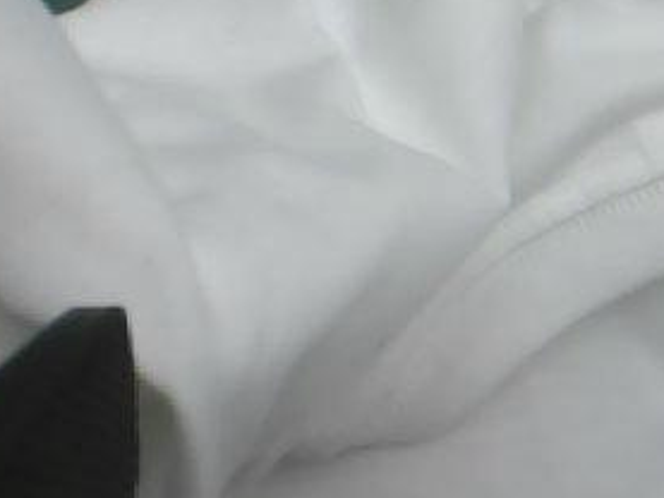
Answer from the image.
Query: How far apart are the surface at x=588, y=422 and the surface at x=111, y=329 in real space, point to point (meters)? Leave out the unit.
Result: 0.155
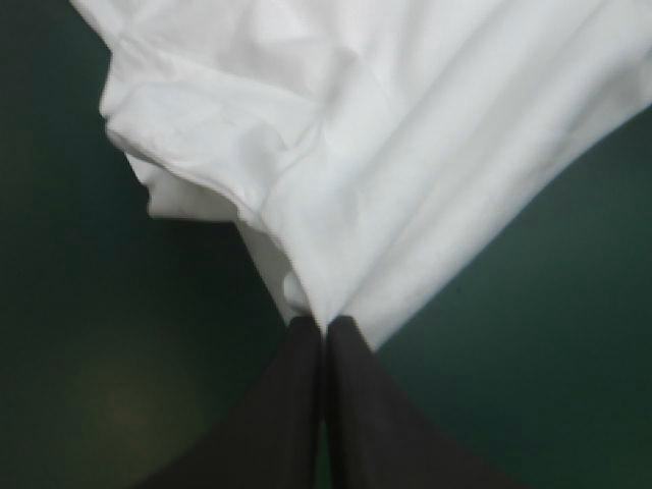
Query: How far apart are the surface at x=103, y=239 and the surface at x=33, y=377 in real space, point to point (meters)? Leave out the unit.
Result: 0.080
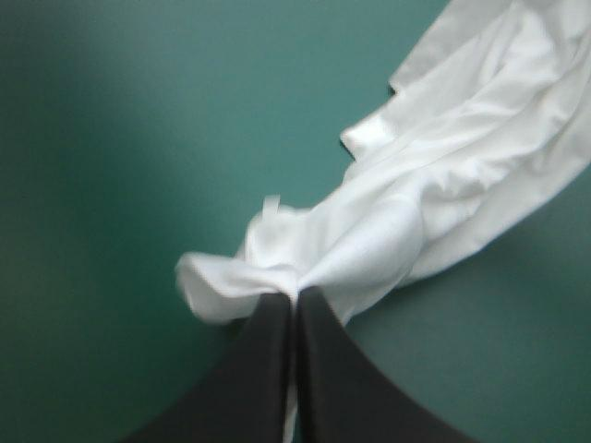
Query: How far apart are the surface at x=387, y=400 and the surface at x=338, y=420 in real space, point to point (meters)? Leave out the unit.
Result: 0.010
